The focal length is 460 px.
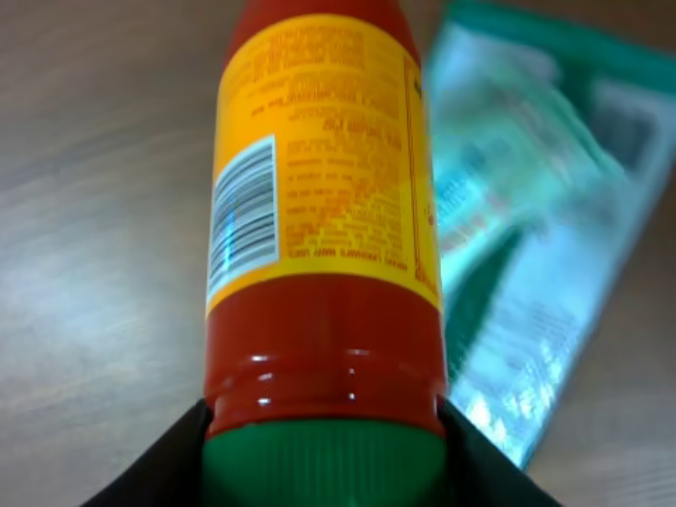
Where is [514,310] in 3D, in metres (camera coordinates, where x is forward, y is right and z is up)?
(0.238, 0.091, -0.030)

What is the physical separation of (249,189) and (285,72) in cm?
2.5

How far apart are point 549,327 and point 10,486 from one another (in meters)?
0.363

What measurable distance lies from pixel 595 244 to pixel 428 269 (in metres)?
0.189

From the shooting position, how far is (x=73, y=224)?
30.4cm

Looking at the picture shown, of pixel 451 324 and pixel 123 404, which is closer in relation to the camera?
pixel 451 324

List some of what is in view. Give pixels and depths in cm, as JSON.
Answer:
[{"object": "red sauce bottle", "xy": [324, 197], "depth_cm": 7.8}, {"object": "green pouch", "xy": [542, 224], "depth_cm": 23.5}]

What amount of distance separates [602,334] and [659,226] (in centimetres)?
6.6

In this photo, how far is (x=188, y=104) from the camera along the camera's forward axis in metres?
0.292

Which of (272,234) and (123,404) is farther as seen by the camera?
(123,404)

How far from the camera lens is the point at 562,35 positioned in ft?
0.792

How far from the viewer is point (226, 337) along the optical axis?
0.076 metres

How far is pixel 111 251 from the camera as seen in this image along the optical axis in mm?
298

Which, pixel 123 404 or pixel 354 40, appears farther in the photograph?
pixel 123 404

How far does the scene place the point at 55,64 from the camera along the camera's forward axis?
1.015 ft

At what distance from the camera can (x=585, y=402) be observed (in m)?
0.251

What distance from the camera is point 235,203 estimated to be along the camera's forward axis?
84 mm

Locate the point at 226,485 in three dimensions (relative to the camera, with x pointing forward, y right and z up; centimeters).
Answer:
(6.8, -1.7, -3.5)
